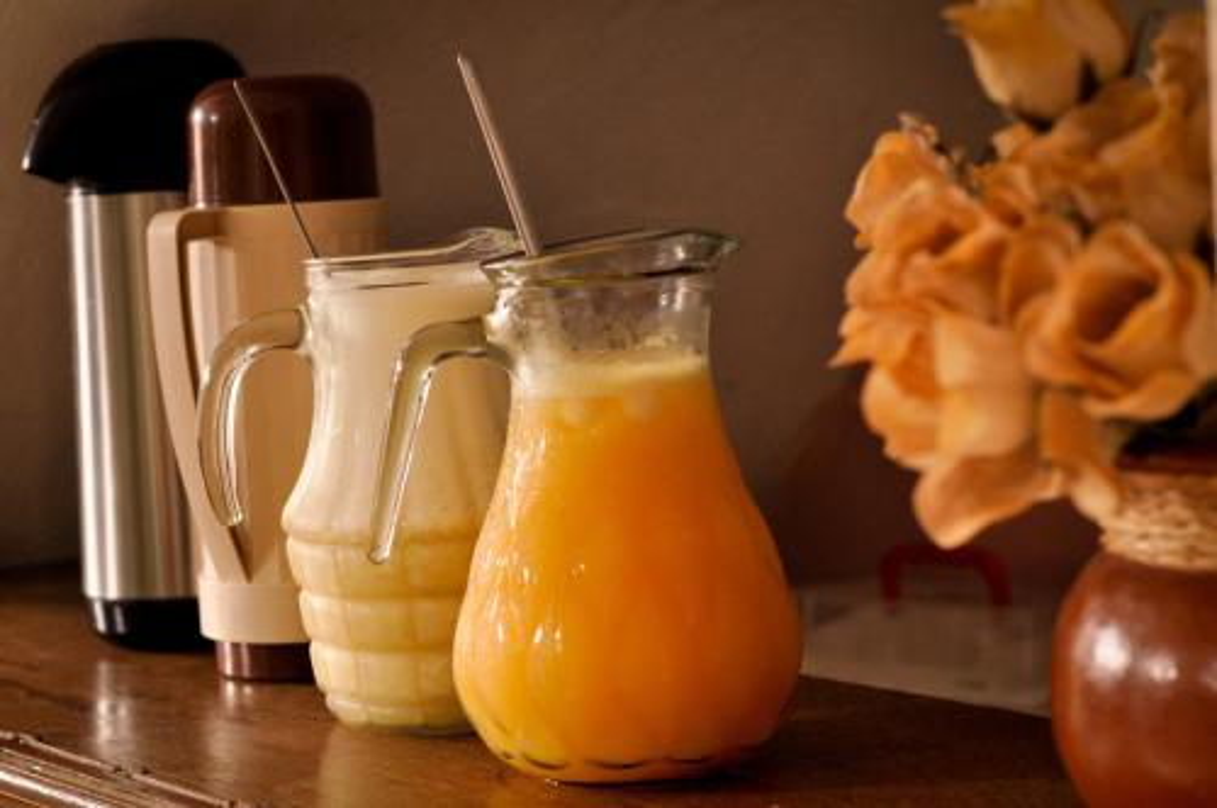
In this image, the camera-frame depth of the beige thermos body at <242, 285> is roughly 5.5 ft.
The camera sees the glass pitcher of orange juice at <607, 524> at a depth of 4.7 ft.
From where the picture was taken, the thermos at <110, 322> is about 6.1 ft away.
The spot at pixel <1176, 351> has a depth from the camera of 4.0 ft.
